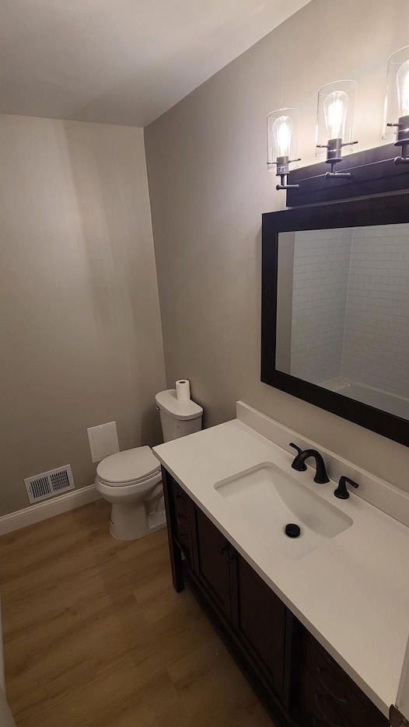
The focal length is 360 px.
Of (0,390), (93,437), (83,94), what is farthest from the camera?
(93,437)

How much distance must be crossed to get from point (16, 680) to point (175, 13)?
2.57 metres

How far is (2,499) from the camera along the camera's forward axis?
2226 millimetres

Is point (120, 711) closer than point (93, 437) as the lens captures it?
Yes

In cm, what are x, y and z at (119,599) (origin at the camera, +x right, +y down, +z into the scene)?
(-44, 122, 183)

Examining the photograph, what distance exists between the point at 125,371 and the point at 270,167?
1582mm

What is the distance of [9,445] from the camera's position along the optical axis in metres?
2.15

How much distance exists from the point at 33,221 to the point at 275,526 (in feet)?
6.31

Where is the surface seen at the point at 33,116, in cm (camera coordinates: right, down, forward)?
(-86, -125, 185)

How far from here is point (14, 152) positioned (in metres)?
1.85

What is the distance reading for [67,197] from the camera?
202 cm

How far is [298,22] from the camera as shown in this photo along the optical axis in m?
1.19

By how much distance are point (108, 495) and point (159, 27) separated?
82.2 inches

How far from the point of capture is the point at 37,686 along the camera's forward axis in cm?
147

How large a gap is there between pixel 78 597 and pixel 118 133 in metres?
2.54

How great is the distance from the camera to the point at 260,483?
58.1 inches

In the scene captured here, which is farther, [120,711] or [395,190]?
[120,711]

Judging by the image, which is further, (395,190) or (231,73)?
(231,73)

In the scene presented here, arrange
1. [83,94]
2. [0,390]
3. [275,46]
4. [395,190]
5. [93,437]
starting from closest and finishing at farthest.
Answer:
1. [395,190]
2. [275,46]
3. [83,94]
4. [0,390]
5. [93,437]

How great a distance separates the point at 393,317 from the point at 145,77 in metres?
1.41

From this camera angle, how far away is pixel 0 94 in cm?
159

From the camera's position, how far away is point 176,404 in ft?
7.27

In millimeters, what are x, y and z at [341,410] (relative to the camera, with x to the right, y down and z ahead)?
(478, 165, 1269)
